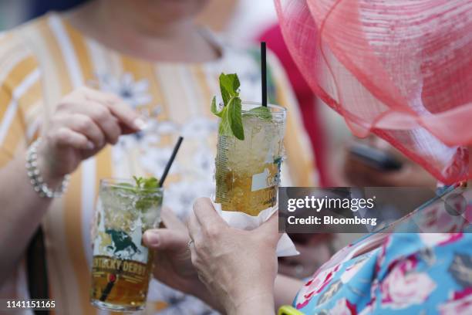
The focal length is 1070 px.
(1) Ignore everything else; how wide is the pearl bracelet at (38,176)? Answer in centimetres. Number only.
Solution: 6.6
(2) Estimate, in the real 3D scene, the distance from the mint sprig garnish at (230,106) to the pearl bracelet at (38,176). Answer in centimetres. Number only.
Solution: 35.5
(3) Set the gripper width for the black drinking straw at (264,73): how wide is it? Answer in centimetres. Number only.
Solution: 0.5
